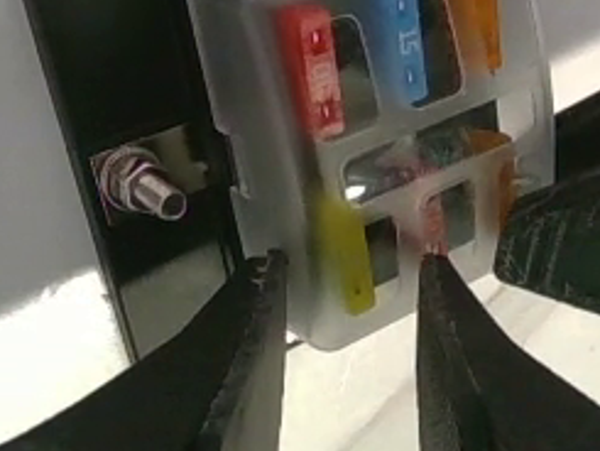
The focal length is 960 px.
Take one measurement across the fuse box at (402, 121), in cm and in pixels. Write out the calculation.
Actual span ≈ 5.3 cm
Endpoints: (232, 160), (547, 89)
Span in pixels = sqrt((547 - 232)^2 + (160 - 89)^2) = 323 px
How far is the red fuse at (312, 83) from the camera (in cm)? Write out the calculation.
Actual span ≈ 1.9 cm
Endpoints: (301, 6), (321, 137)
Span in pixels = sqrt((321 - 301)^2 + (137 - 6)^2) = 133 px
Distance from the camera = focal length * actual span / span in pixels = 960 * 1.9 / 133 = 13.7 cm
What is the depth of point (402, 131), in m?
0.144
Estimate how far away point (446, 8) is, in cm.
14.6
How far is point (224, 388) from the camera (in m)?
0.093
